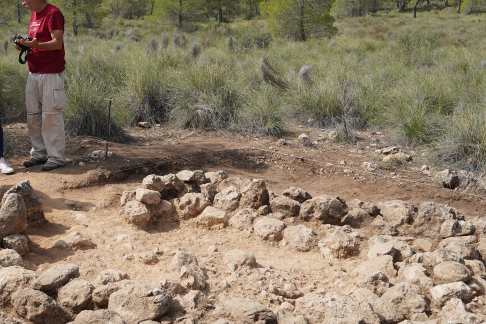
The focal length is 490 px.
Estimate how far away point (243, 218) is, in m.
3.635
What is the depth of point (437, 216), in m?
3.396
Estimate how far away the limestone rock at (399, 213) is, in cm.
361.3
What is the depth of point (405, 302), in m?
2.488
